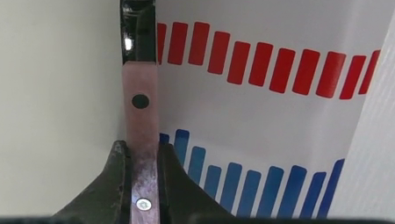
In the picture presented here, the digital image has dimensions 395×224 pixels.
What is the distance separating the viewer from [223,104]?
15.9 centimetres

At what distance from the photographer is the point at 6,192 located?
17.4 cm

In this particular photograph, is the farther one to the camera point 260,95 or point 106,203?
point 260,95

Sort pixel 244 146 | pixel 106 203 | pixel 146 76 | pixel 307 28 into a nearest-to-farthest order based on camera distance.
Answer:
1. pixel 106 203
2. pixel 146 76
3. pixel 307 28
4. pixel 244 146

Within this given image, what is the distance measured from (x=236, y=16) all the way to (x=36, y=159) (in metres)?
0.108

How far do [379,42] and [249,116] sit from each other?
0.054 meters

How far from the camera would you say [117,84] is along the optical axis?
0.506 ft

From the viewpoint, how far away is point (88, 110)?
6.23 inches

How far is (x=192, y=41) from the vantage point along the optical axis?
0.148 meters

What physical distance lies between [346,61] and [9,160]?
149 millimetres

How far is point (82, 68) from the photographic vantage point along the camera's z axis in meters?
0.150

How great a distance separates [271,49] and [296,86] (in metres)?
0.018

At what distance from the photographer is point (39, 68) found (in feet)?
0.489

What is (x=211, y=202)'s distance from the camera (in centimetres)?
8.7

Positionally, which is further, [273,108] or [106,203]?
[273,108]

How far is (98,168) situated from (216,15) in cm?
8.6

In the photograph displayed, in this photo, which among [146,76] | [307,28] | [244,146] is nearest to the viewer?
[146,76]

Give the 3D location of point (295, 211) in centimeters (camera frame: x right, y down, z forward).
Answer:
(4.2, 4.4, 17.4)

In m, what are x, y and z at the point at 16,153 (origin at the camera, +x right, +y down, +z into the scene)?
(-0.083, 0.019, 0.165)

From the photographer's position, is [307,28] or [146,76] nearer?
[146,76]

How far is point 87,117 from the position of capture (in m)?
0.160

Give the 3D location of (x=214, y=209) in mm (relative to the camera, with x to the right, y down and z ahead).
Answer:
(3, 21, 84)

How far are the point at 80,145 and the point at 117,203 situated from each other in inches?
3.42
